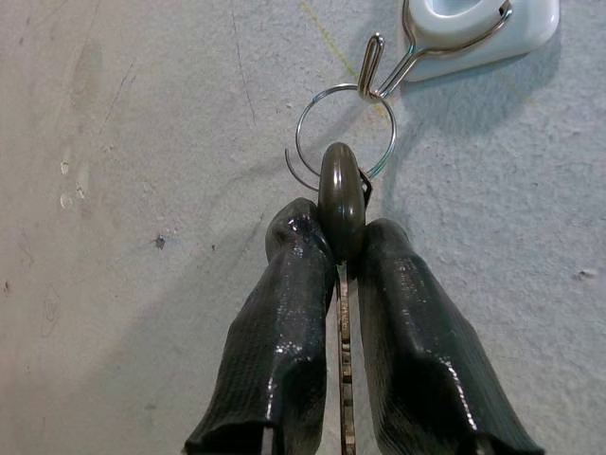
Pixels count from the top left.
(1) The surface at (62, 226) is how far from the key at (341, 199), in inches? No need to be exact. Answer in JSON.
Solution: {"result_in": 10}
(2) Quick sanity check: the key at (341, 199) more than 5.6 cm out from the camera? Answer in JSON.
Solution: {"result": true}
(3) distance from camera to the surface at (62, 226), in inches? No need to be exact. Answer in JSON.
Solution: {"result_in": 10}
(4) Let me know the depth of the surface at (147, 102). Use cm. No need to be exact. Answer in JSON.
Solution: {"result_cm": 21}
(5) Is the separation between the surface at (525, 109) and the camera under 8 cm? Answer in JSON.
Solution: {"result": false}
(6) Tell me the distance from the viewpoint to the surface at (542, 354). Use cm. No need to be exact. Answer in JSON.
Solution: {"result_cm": 9}
